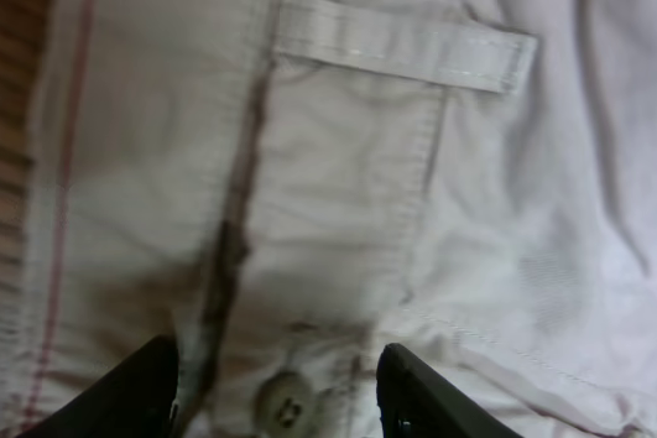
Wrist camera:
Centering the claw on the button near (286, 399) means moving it 0.2 centimeters to the right and 1.3 centimeters down.
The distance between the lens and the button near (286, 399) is 10.0 centimeters.
